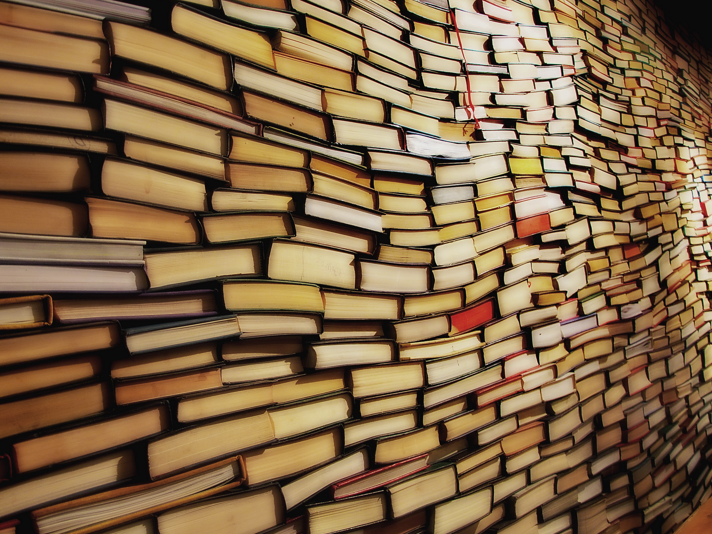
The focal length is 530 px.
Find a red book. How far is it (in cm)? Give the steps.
Location: (378, 477)
Endpoints: (332, 493), (427, 460)
Span in the image = √((427 - 332)² + (493 - 460)²) = 101 px
True span ≈ 16.7 cm
Depth = focal length · true span / span in the image = 530 · 16.7 / 101 = 87.6 cm
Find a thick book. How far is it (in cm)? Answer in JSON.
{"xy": [38, 248], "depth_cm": 65.0}
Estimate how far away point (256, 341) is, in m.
0.811
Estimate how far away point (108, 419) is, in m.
0.672
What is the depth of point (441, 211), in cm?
107.5
